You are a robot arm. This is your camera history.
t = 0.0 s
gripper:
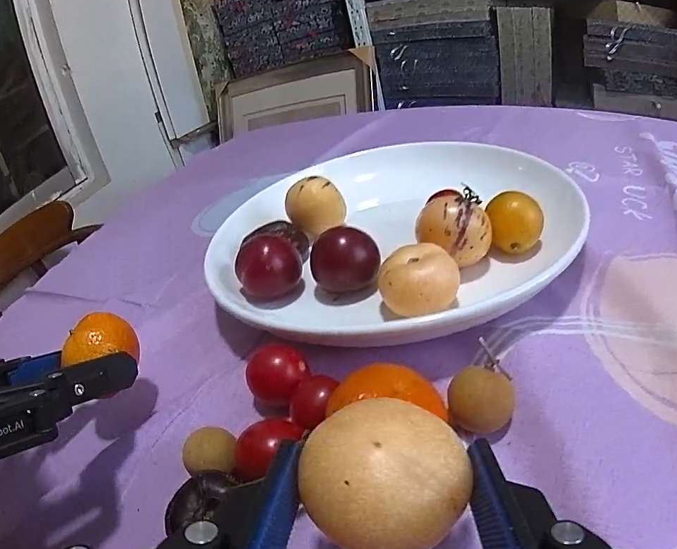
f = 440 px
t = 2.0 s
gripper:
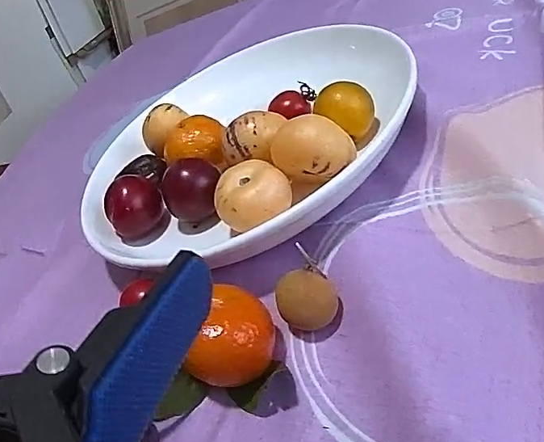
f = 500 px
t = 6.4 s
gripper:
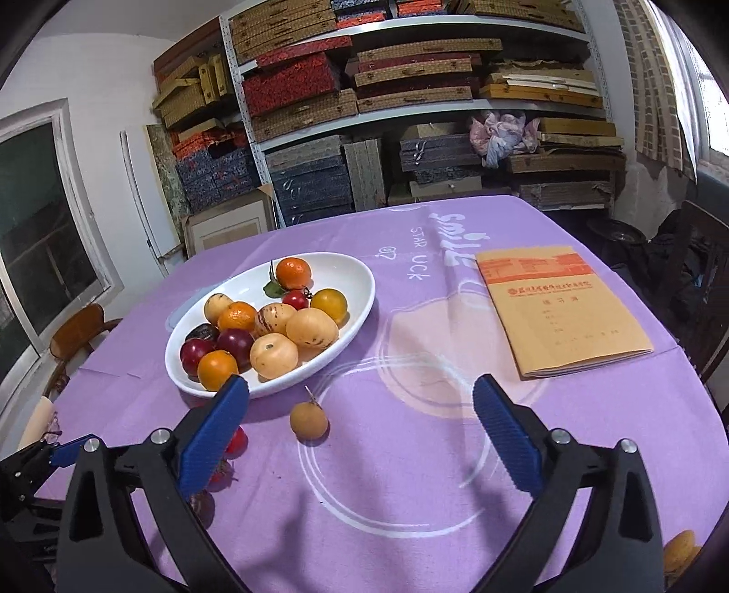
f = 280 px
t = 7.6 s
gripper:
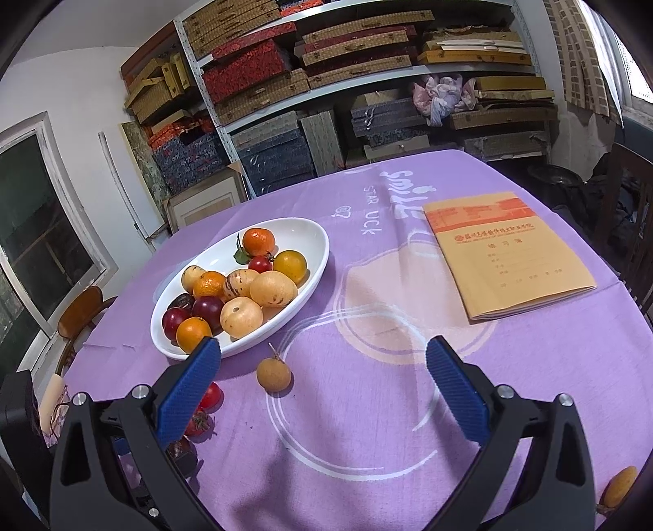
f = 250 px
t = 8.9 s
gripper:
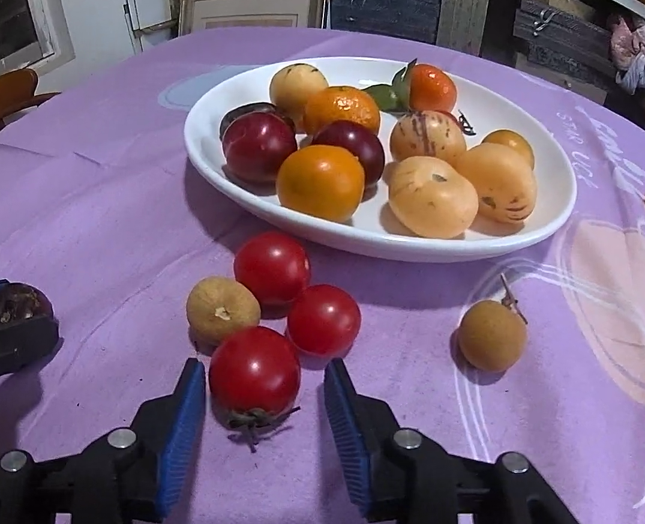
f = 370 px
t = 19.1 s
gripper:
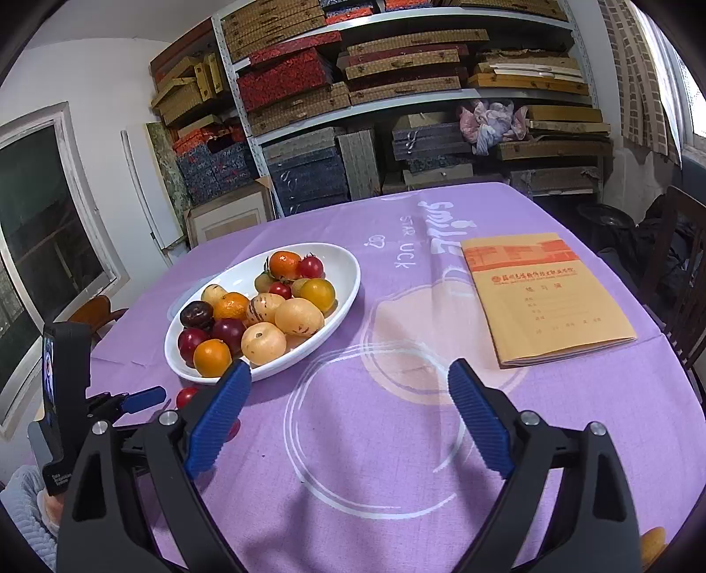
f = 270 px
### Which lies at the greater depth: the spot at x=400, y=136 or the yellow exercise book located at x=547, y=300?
the spot at x=400, y=136

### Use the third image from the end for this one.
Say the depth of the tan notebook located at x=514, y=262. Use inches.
7.5 in

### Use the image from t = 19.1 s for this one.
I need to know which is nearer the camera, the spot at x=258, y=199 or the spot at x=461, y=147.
the spot at x=461, y=147

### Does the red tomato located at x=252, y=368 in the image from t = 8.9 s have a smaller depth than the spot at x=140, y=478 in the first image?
yes

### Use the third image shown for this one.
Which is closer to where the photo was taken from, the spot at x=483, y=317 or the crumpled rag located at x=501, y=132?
the spot at x=483, y=317

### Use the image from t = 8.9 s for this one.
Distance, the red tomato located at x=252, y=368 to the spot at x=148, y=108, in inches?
12.8 in

